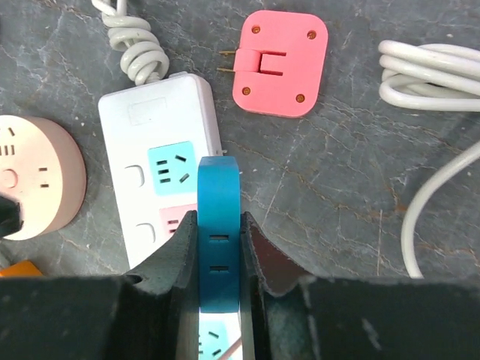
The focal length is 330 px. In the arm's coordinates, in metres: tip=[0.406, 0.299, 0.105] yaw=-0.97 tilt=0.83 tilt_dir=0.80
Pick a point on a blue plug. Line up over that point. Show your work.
Blue plug: pixel (218, 187)
Where the gripper would land: (250, 194)
Offset right in the image ≈ 0.004 m
Offset up in the image ≈ 0.017 m
Image right, in the arm's axes = (cos(yaw), sin(yaw)) = (cos(-0.97), sin(-0.97)) = (0.565, -0.825)
Image up, in the arm's axes = (-sin(yaw), cos(yaw)) = (0.825, 0.565)
Move = offset right × image right + offset up × image up = 0.004 × (0.565, -0.825) + 0.017 × (0.825, 0.565) = (0.016, 0.006) m
New position = tip + move = (0.406, 0.299) + (0.016, 0.006) = (0.422, 0.305) m
Distance to move = √(0.016² + 0.006²) = 0.017 m
Already lined up (within 0.02 m)? 0.017 < 0.02, so yes
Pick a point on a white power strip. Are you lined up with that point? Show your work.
White power strip: pixel (156, 113)
Where the gripper would land: (250, 194)
Offset right in the image ≈ -0.060 m
Offset up in the image ≈ 0.057 m
Image right, in the arm's axes = (cos(yaw), sin(yaw)) = (cos(-0.97), sin(-0.97)) = (0.565, -0.825)
Image up, in the arm's axes = (-sin(yaw), cos(yaw)) = (0.825, 0.565)
Move = offset right × image right + offset up × image up = -0.060 × (0.565, -0.825) + 0.057 × (0.825, 0.565) = (0.013, 0.082) m
New position = tip + move = (0.406, 0.299) + (0.013, 0.082) = (0.419, 0.381) m
Distance to move = √(0.013² + 0.082²) = 0.083 m
Lined up (within 0.02 m)? 0.083 ≥ 0.02, so no
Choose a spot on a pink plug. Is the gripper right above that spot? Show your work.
Pink plug: pixel (280, 64)
Where the gripper would land: (250, 194)
Offset right in the image ≈ 0.022 m
Offset up in the image ≈ 0.088 m
Image right, in the arm's axes = (cos(yaw), sin(yaw)) = (cos(-0.97), sin(-0.97)) = (0.565, -0.825)
Image up, in the arm's axes = (-sin(yaw), cos(yaw)) = (0.825, 0.565)
Move = offset right × image right + offset up × image up = 0.022 × (0.565, -0.825) + 0.088 × (0.825, 0.565) = (0.085, 0.032) m
New position = tip + move = (0.406, 0.299) + (0.085, 0.032) = (0.491, 0.331) m
Distance to move = √(0.085² + 0.032²) = 0.091 m
Lined up (within 0.02 m)? 0.091 ≥ 0.02, so no
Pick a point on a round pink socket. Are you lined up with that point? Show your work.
Round pink socket: pixel (21, 176)
Where the gripper would land: (250, 194)
Offset right in the image ≈ -0.178 m
Offset up in the image ≈ 0.013 m
Image right, in the arm's axes = (cos(yaw), sin(yaw)) = (cos(-0.97), sin(-0.97)) = (0.565, -0.825)
Image up, in the arm's axes = (-sin(yaw), cos(yaw)) = (0.825, 0.565)
Move = offset right × image right + offset up × image up = -0.178 × (0.565, -0.825) + 0.013 × (0.825, 0.565) = (-0.090, 0.154) m
New position = tip + move = (0.406, 0.299) + (-0.090, 0.154) = (0.316, 0.453) m
Distance to move = √((-0.090)² + 0.154²) = 0.178 m
Lined up (within 0.02 m)? 0.178 ≥ 0.02, so no
